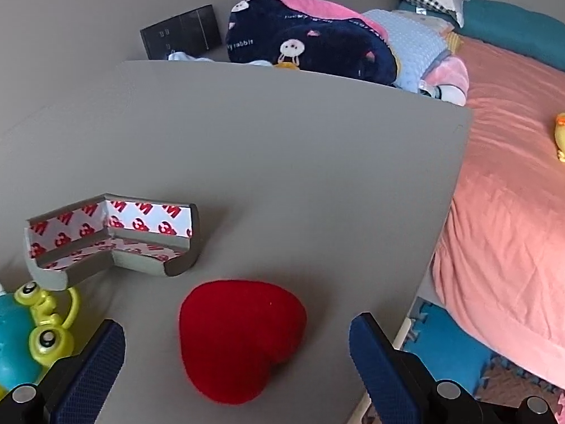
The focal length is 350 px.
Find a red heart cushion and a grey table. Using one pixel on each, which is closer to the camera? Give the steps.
Red heart cushion: at (242, 343), depth ≈ 11.2 cm
Grey table: at (237, 136), depth ≈ 24.4 cm
Compare the depths: 11.2 < 24.4
Closer: red heart cushion
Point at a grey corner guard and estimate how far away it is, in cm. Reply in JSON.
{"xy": [114, 242], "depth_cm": 15.7}
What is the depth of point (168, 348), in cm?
13.8
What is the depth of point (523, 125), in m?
0.650
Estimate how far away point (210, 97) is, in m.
0.301
